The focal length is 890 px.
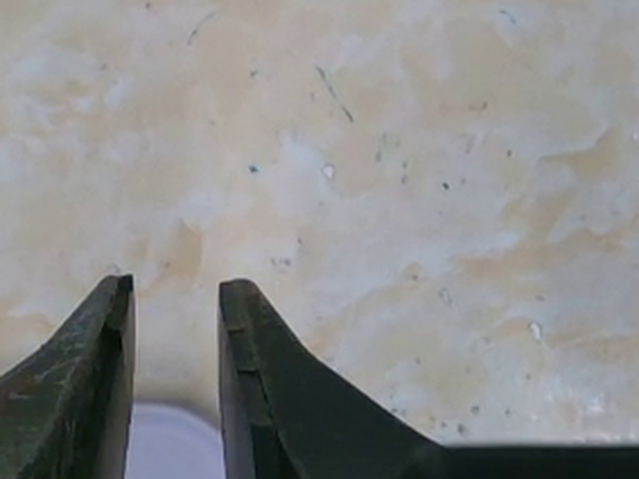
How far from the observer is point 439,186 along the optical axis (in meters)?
0.30

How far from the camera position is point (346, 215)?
304 mm

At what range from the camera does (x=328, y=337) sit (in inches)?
11.69

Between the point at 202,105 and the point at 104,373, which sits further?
the point at 202,105

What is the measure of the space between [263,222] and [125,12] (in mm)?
96

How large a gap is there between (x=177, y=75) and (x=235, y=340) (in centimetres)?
21.3

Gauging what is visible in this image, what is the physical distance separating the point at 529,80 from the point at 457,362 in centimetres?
9.9

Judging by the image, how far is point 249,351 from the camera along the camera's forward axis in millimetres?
112

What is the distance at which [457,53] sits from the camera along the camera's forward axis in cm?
31.3

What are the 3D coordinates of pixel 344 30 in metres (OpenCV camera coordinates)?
(0.008, -0.075, 0.316)

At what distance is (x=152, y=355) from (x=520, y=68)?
15.9 cm

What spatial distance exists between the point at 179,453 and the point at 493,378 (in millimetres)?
103

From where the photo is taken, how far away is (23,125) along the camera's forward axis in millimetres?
314

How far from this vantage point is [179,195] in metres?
0.31

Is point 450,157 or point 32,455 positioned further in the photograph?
point 450,157

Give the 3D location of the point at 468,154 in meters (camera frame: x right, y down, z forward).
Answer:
(0.049, -0.029, 0.306)

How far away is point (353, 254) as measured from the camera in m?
0.30

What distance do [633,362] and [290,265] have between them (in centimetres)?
11.1

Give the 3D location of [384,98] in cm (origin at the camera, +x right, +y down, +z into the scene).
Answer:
(2.2, -4.9, 31.1)

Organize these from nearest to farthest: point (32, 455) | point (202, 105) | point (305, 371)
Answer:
point (32, 455), point (305, 371), point (202, 105)

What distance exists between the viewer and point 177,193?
30.7 cm

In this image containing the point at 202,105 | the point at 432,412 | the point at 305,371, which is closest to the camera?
the point at 305,371

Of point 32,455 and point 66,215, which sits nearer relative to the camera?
point 32,455
